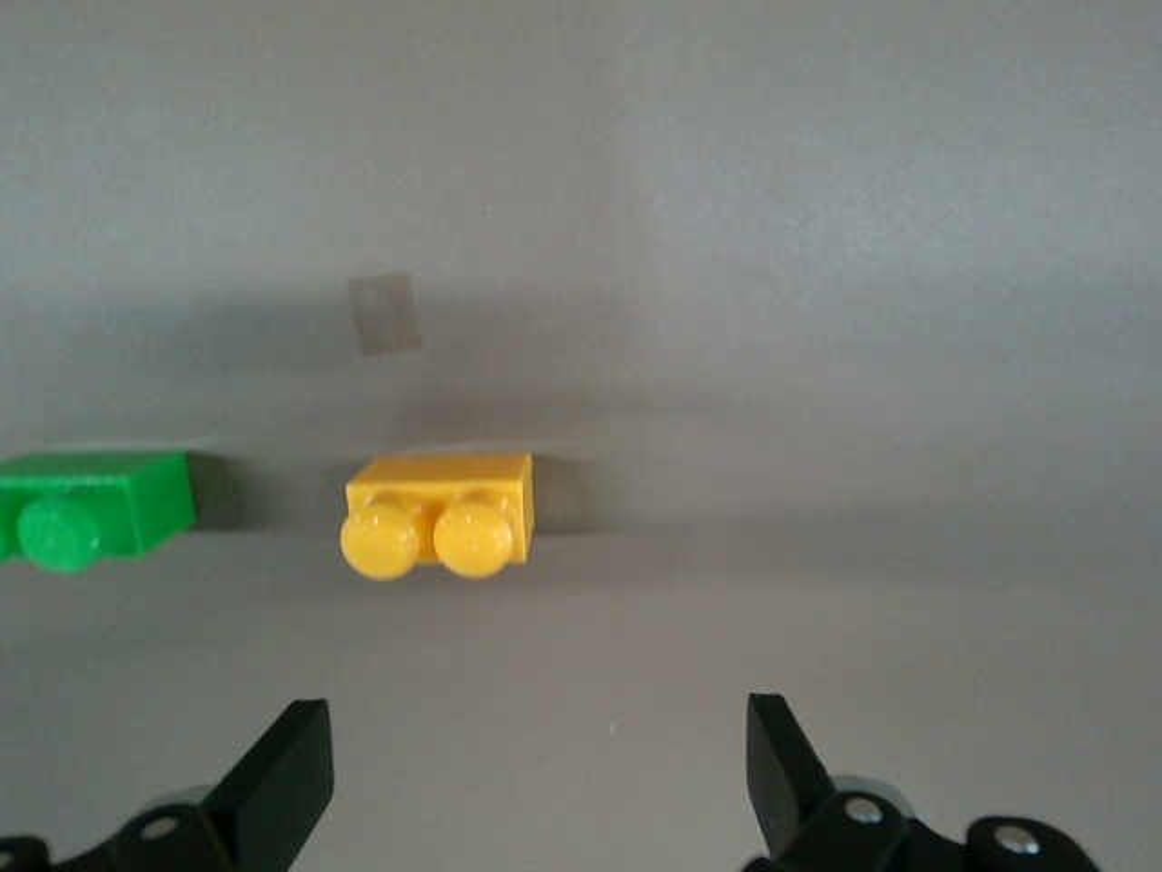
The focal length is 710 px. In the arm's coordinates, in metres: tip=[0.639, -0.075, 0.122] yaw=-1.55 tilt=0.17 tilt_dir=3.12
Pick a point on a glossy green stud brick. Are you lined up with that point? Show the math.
Glossy green stud brick: pixel (93, 511)
Going straight down, the gripper lands at: (563, 513)
Error right in the image ~ -0.158 m
Error up in the image ~ 0.022 m
Image right, in the arm's axes = (cos(yaw), sin(yaw)) = (cos(-1.55), sin(-1.55)) = (0.021, -1.000)
Image up, in the arm's axes = (-sin(yaw), cos(yaw)) = (1.000, 0.021)
Move = error right * image right + error up * image up = -0.158 * (0.021, -1.000) + 0.022 * (1.000, 0.021) = (0.019, 0.158) m
Target = tip + move = (0.639, -0.075) + (0.019, 0.158) = (0.658, 0.083) m
Distance to move = sqrt(0.019**2 + 0.158**2) = 0.159 m
Lined up (within 0.02 m)? 0.159 >= 0.02, so no
